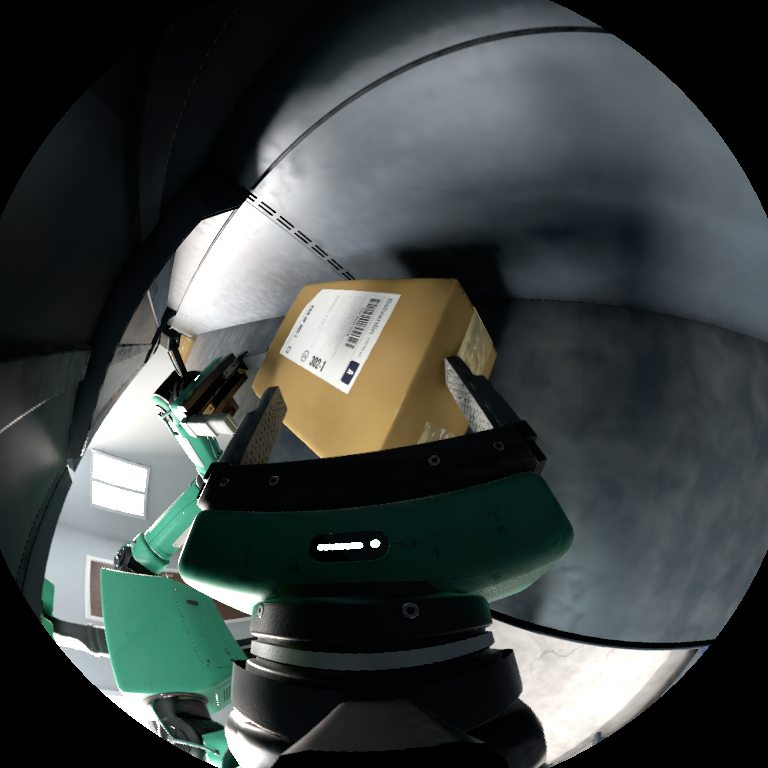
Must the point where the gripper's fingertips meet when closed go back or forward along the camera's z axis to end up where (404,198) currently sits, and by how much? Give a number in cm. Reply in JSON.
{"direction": "forward", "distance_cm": 2.0}

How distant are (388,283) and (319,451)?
0.134 meters

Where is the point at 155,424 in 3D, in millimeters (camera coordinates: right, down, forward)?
(-2517, 446, 1944)

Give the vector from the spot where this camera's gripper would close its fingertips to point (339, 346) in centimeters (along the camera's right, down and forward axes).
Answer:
(-2.0, -2.9, 2.7)

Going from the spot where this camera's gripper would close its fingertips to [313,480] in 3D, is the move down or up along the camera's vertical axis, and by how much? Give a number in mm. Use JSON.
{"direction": "down", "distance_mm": 29}

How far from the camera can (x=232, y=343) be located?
842 mm

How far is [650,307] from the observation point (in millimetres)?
152

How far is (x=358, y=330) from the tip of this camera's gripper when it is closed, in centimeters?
4.5

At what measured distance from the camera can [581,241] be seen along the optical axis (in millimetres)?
145

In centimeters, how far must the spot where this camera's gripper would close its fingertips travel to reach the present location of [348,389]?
1.1

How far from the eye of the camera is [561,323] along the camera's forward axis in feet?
0.723

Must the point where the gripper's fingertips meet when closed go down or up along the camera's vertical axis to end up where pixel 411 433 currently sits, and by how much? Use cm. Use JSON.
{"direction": "down", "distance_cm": 3.1}

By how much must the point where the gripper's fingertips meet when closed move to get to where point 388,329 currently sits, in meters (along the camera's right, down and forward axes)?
(0.017, -0.037, 0.002)

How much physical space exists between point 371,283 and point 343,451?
0.134 m

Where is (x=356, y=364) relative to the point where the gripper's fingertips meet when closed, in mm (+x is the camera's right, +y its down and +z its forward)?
(-5, -14, 8)

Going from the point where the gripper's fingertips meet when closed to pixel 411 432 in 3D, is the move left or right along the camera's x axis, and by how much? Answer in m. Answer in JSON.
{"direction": "right", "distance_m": 0.032}

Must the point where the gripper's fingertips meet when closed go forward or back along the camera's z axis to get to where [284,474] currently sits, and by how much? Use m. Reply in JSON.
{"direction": "back", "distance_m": 0.091}

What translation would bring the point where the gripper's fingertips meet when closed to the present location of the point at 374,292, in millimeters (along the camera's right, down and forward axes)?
(7, -72, 26)

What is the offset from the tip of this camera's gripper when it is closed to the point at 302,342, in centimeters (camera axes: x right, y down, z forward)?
(-6.3, -4.0, 6.6)

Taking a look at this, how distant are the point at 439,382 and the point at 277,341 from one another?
19.7 cm
